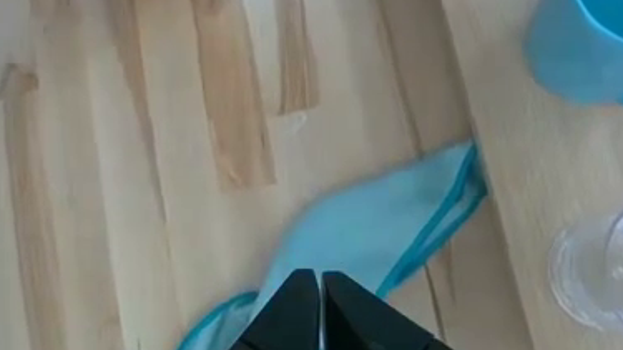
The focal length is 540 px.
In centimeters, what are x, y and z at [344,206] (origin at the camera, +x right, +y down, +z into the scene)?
(2.2, 2.1, 36.6)

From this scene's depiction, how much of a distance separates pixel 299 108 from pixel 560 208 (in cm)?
18.3

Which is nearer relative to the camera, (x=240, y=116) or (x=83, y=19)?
(x=240, y=116)

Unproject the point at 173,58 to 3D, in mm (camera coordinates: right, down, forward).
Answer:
(-107, -89, 415)

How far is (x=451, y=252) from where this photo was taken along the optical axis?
36.5 cm

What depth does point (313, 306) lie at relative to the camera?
0.086 metres

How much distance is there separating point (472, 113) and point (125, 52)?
265 mm

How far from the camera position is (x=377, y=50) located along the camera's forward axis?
396mm

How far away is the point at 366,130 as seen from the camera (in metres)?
0.387

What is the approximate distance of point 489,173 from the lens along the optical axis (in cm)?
32.7

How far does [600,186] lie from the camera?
318 millimetres

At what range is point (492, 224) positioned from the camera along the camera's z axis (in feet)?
1.197

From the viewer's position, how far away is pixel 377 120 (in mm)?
387

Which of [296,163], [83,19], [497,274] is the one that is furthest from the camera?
[83,19]

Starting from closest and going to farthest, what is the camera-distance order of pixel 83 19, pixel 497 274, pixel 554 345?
pixel 554 345 → pixel 497 274 → pixel 83 19

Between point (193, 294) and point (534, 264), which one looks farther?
point (193, 294)

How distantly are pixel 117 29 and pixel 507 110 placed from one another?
11.69 inches

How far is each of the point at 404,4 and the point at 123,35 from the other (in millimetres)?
217

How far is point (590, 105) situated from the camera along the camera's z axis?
0.327m

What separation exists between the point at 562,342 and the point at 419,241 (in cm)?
10.1

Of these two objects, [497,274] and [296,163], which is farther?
[296,163]

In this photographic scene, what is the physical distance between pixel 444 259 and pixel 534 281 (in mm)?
64

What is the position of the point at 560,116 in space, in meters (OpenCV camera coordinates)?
(0.146, -0.034, 0.328)
